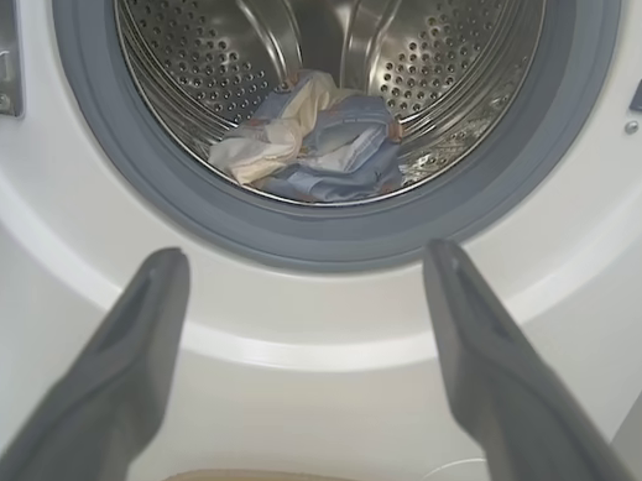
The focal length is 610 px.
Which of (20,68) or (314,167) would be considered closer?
(20,68)

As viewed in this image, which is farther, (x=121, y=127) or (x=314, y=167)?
(x=314, y=167)

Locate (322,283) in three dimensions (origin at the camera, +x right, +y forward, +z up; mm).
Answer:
(1, 454, -31)

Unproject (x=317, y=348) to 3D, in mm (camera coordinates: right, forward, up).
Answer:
(-3, 476, -81)

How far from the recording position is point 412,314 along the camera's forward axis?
1.532 feet

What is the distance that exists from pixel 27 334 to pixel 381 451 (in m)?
0.299

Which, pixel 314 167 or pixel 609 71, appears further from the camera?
pixel 314 167

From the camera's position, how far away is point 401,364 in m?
0.474

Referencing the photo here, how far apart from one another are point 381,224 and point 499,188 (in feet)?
0.282

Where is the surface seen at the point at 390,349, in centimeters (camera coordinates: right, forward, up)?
(5.2, 47.3, -8.1)

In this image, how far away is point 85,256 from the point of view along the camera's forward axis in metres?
0.426

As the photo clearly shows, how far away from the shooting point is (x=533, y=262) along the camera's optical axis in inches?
17.37

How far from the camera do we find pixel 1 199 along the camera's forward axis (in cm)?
38.7

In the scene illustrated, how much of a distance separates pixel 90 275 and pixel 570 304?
342mm

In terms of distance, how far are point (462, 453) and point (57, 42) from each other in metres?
0.450

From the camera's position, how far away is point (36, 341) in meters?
0.451

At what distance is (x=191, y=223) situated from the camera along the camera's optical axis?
0.415m

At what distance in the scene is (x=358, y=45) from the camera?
0.662m

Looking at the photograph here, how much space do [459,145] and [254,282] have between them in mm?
183

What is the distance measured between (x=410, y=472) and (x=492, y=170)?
29.3 cm

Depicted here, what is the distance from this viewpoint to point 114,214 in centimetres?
40.9
